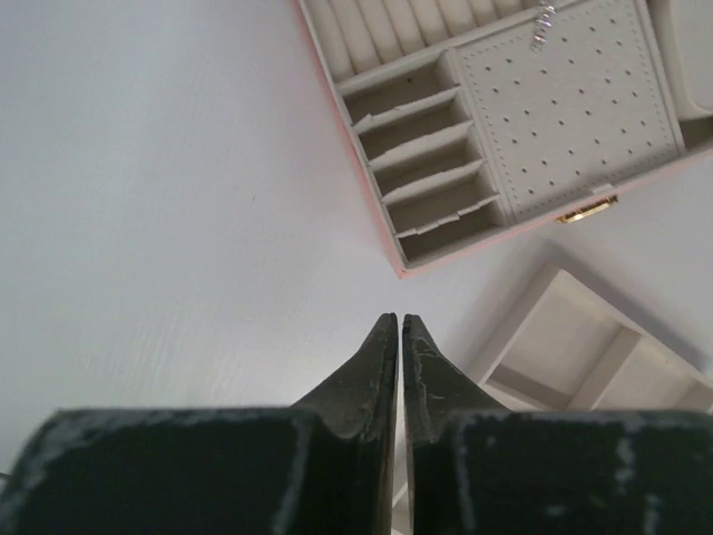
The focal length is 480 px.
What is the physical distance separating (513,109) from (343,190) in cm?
12.5

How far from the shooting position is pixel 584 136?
249 mm

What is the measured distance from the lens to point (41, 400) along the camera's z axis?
34.3 centimetres

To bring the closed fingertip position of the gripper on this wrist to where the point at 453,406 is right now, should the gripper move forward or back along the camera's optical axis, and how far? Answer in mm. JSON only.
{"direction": "back", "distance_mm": 71}

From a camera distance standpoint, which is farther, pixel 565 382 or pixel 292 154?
pixel 565 382

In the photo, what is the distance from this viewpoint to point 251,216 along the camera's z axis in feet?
1.079

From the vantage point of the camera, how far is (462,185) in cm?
26.8

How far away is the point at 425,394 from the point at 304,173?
26.0 cm

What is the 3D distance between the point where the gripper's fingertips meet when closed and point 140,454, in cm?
11.8

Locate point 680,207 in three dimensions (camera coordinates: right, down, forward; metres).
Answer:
(0.242, -0.045, 0.333)

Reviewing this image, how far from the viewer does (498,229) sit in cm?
25.4

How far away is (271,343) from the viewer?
341 millimetres

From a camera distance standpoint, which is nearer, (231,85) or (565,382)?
(231,85)

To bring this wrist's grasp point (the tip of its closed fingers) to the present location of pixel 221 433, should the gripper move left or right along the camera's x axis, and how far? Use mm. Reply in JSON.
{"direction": "left", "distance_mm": 23}

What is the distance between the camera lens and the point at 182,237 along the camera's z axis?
330 millimetres

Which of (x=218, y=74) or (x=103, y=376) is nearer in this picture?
(x=218, y=74)

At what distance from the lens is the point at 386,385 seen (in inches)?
3.59

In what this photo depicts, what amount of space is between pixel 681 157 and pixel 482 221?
11.4cm

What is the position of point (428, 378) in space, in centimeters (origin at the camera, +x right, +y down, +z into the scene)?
(1.4, 2.2, 9.2)

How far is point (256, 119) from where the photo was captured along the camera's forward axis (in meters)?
0.320

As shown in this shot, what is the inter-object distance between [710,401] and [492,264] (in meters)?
0.194

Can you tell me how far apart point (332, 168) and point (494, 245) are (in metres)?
0.125

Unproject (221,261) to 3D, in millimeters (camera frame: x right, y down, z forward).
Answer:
(-90, -4, 333)

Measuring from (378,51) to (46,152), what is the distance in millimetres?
222

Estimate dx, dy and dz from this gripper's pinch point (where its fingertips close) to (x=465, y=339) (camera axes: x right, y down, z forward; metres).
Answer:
(0.066, 0.034, 0.195)
